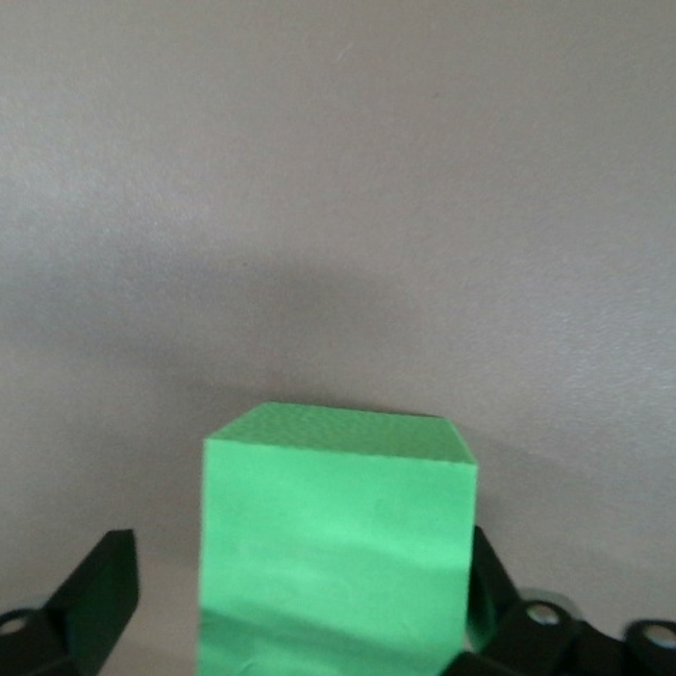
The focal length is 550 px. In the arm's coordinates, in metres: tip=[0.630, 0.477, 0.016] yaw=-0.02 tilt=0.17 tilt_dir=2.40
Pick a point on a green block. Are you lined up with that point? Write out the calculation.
Green block: at (334, 542)
Spot straight below the gripper: (295, 538)
Gap right in the image ≈ 0.017 m
Gap up in the image ≈ 0.017 m
Image right, in the arm's axes = (cos(yaw), sin(yaw)) = (cos(-0.02), sin(-0.02)) = (1.000, -0.020)
Image up, in the arm's axes = (-sin(yaw), cos(yaw)) = (0.020, 1.000)
Move = gap right × image right + gap up × image up = 0.017 × (1.000, -0.020) + 0.017 × (0.020, 1.000) = (0.017, 0.017) m
New position = tip + move = (0.630, 0.477) + (0.017, 0.017) = (0.647, 0.494) m
Length of the move = √(0.017² + 0.017²) = 0.024 m
Lined up (within 0.02 m)? 0.024 ≥ 0.02, so no
